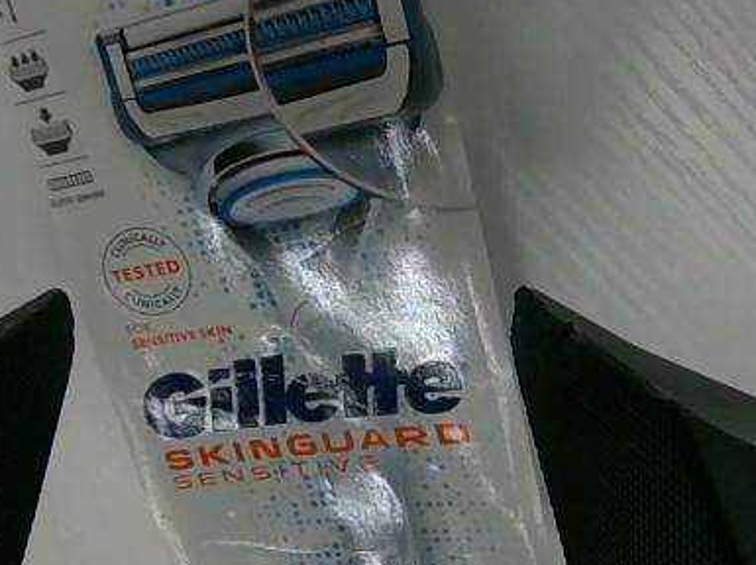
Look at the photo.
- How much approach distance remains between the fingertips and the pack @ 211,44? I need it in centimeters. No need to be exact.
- The pack @ 211,44 lies ahead of the gripper tips, along the gripper axis, by 5cm.
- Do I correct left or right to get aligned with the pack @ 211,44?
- The lateral correction needed for the pack @ 211,44 is to the left.
